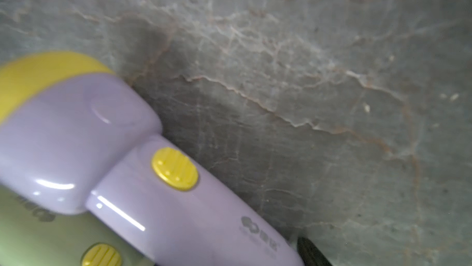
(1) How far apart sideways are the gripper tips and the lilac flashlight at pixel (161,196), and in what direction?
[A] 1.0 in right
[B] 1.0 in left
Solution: B
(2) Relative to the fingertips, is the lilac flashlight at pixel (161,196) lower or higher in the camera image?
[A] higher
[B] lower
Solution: A
